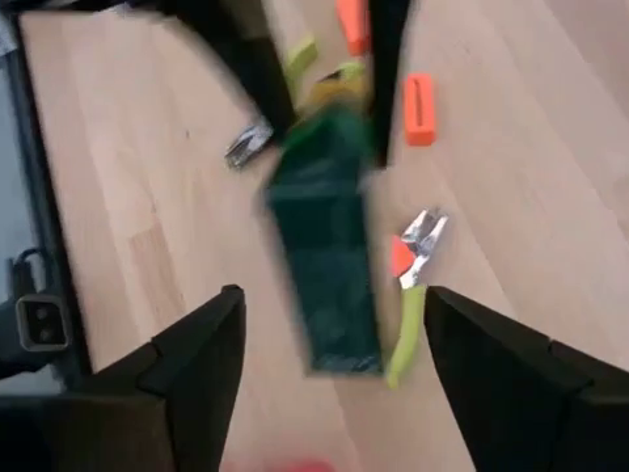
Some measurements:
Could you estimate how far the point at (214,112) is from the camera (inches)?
15.1 inches
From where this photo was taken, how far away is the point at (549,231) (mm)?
314 millimetres
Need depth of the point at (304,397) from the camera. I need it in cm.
31.5 centimetres
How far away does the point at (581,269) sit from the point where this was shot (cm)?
30.4 centimetres
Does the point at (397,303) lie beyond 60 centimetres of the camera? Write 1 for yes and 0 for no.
0
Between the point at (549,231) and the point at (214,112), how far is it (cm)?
29.3 centimetres
